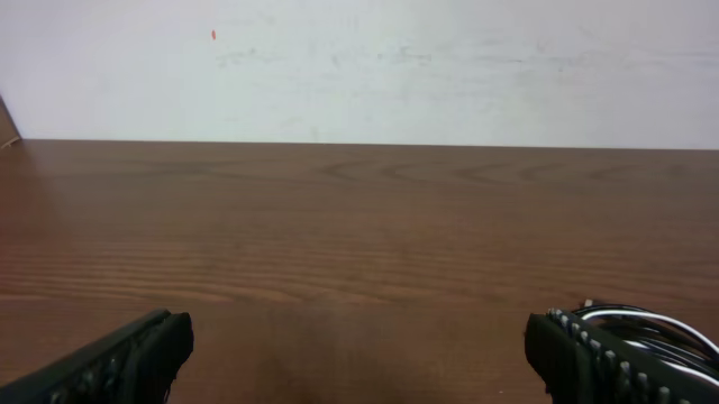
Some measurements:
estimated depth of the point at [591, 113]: 59.1cm.
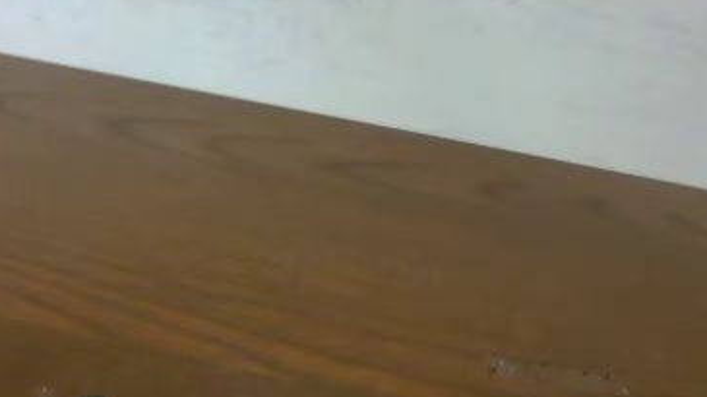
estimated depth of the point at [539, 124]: 58.9cm.
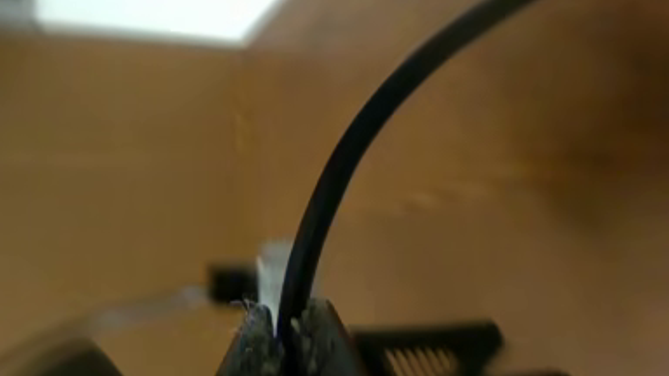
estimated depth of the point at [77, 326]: 82.3cm.
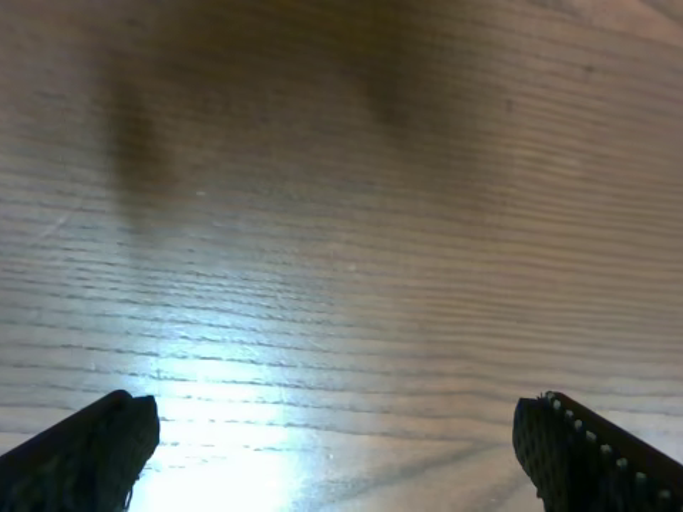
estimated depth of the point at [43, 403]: 15.3cm.
